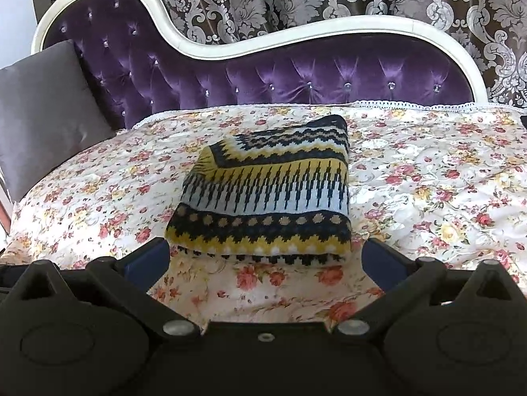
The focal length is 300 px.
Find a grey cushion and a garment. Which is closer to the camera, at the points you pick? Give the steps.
Grey cushion: pixel (40, 115), depth ~ 56.4 cm
Garment: pixel (263, 194), depth ~ 32.5 cm
Comparison: 32.5 < 56.4
Closer to the camera: garment
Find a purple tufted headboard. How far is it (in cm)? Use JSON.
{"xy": [137, 76], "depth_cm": 76.5}
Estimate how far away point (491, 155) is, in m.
0.356
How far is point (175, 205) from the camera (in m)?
0.397
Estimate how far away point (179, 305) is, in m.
0.285
